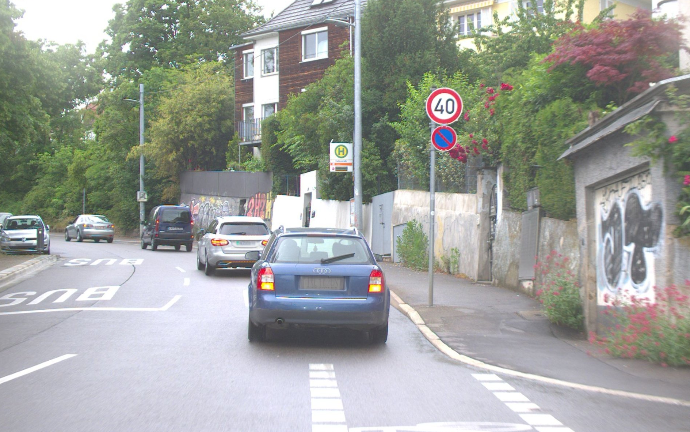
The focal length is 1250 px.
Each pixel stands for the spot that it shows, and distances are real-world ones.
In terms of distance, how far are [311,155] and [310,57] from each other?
14.2m

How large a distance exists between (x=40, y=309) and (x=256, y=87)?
153ft

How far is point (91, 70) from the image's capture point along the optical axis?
48044 mm

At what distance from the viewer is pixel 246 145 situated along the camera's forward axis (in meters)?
66.2

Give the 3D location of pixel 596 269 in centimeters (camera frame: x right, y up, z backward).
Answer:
(365, -77, -1819)

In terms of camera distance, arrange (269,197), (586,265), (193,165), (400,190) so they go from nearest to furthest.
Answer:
(586,265), (400,190), (269,197), (193,165)

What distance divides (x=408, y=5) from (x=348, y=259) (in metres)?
26.3

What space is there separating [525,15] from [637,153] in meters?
39.7

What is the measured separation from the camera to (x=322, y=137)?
151 ft

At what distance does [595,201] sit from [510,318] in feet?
7.41

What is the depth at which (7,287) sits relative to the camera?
2771cm

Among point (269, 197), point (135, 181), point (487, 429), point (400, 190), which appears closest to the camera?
point (487, 429)

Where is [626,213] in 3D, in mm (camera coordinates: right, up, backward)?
(3796, 36, -16906)

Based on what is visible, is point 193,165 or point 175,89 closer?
point 193,165

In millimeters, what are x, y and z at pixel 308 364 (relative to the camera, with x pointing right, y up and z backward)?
(-388, -1578, -13384)

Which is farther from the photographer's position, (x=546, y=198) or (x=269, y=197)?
(x=269, y=197)

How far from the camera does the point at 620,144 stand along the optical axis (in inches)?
649

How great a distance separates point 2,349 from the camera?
557 inches

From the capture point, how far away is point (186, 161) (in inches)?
2655

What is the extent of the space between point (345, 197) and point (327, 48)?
18.5 metres

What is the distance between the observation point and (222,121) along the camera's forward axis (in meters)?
67.2

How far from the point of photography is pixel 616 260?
17503mm

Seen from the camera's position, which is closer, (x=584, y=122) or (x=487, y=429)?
(x=487, y=429)
